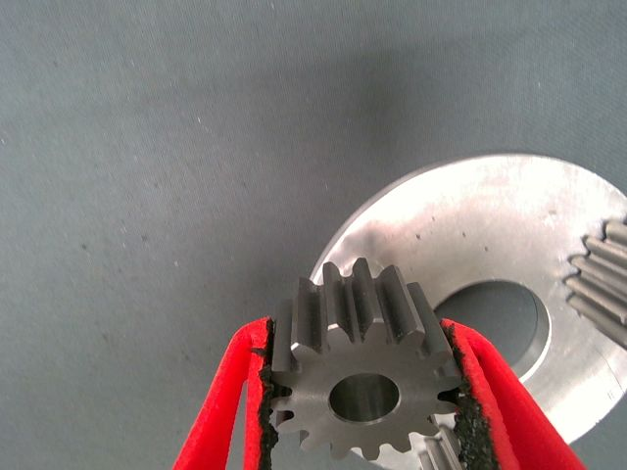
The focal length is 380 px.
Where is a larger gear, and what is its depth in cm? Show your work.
Location: (364, 364)
Opposite edges: (272, 361), (451, 357)
Span in the image = sqrt((451 - 272)^2 + (361 - 357)^2) = 179 px
Physical span ≈ 3.7 cm
Distance = focal length * physical span / span in the image = 380 * 3.7 / 179 = 7.9 cm
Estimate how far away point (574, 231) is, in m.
0.13
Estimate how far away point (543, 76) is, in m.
0.12
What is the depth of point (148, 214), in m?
0.13
